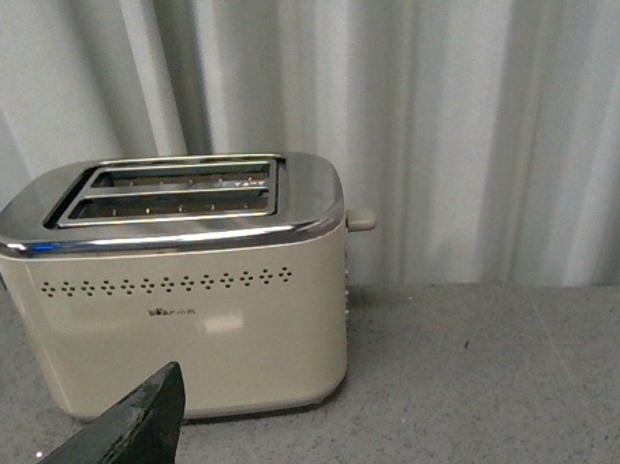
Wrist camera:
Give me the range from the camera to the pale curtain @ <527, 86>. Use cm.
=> The pale curtain @ <527, 86> sits about 53.5 cm away.
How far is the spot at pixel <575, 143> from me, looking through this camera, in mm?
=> It's roughly 554 mm from the lens.
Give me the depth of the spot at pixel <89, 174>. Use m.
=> It's about 0.465 m away.
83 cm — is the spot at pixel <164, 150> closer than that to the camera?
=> yep
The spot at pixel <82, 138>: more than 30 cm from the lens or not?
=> yep
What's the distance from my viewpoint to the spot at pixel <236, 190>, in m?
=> Around 0.420 m.
